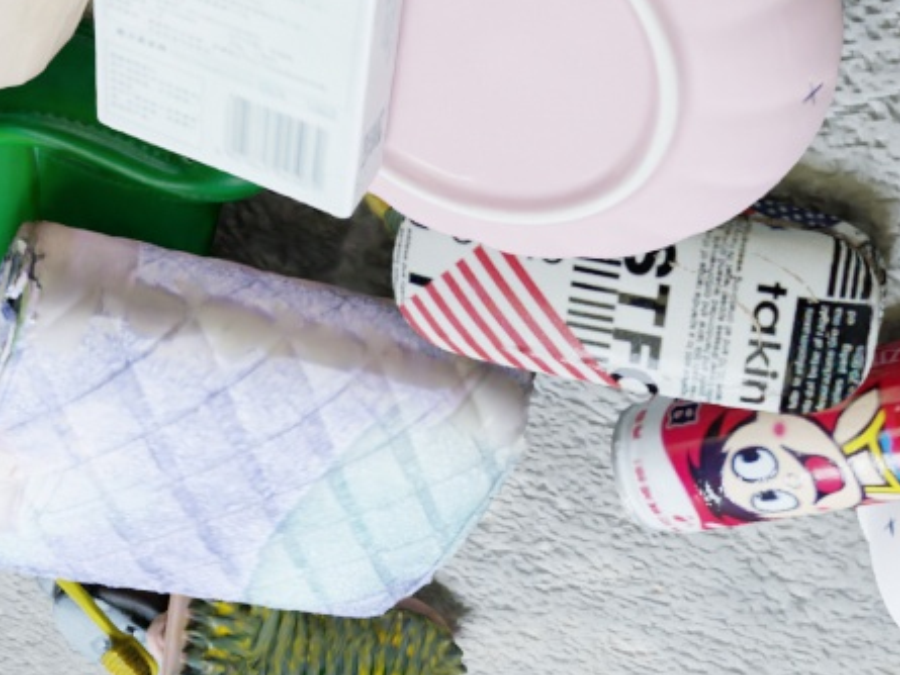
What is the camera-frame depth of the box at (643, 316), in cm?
63.2
